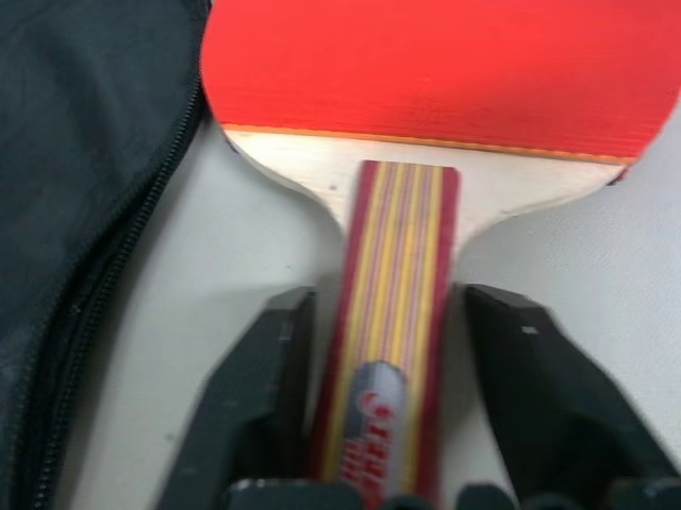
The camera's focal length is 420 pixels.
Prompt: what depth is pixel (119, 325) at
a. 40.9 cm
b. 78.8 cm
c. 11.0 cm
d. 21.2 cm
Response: c

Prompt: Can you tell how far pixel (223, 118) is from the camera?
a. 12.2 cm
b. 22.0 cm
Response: a

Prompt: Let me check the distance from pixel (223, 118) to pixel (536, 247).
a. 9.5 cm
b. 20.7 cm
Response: a

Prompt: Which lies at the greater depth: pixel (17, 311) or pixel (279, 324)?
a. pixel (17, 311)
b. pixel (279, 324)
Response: a

